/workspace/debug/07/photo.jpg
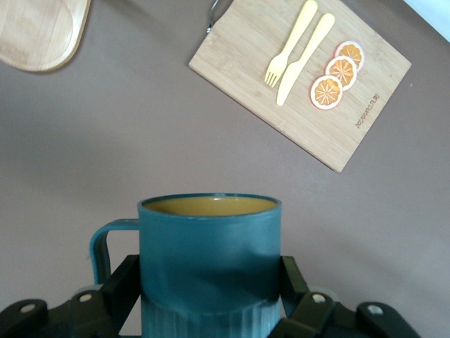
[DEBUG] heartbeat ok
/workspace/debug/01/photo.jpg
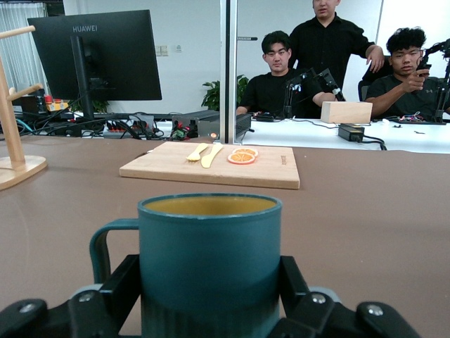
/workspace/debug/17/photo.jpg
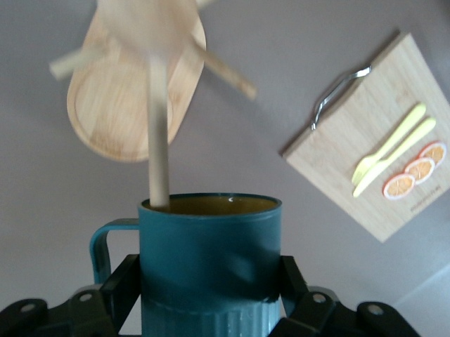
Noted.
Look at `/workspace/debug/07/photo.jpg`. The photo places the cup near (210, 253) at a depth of 115 mm.
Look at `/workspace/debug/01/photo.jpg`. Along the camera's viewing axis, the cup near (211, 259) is 114 mm out.
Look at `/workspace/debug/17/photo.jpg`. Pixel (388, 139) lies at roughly 440 mm from the camera.
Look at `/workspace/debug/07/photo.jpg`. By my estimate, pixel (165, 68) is 444 mm from the camera.
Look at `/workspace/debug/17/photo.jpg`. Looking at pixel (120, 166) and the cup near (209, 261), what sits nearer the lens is the cup near (209, 261).
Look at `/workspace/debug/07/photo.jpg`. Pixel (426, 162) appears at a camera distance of 546 mm.
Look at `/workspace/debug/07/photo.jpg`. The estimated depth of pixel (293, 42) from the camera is 447 mm.
